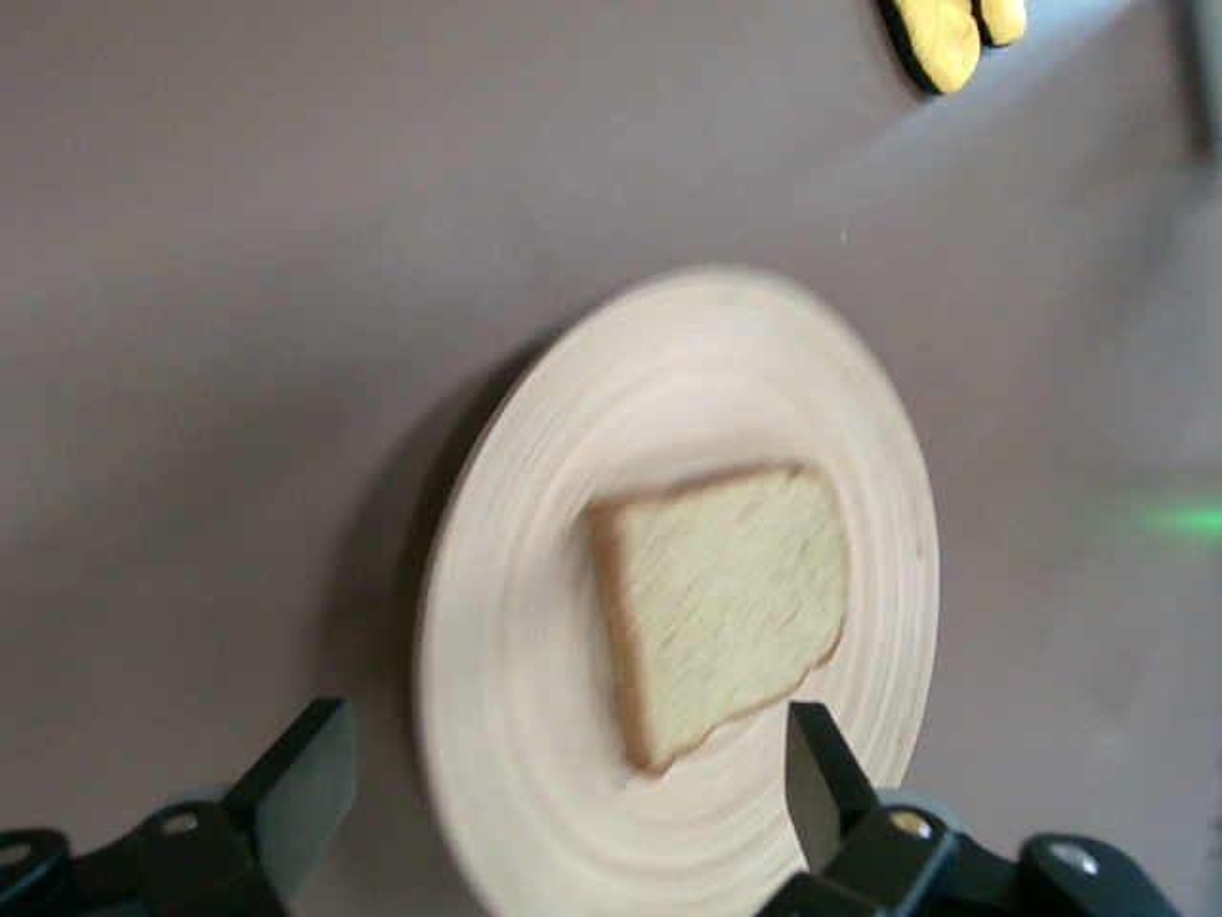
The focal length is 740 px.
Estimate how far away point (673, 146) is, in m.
0.358
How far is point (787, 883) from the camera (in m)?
0.086
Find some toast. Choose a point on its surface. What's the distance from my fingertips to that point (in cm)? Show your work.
Where the fingertips would meet: at (570, 746), depth: about 16.4 cm
Toast: at (726, 600), depth: about 33.6 cm
Forward = object depth - fingertip depth = 33.6 - 16.4 = 17.2 cm
Right of the fingertips: about 6.0 cm
Down from the fingertips: about -0.1 cm
Total distance = sqrt(forward^2 + right^2 + down^2) = sqrt(17.2^2 + 6.0^2 + (-0.1)^2) = 18.2 cm
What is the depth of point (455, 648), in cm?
25.7
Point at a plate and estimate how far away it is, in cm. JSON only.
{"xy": [516, 629], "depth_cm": 27.8}
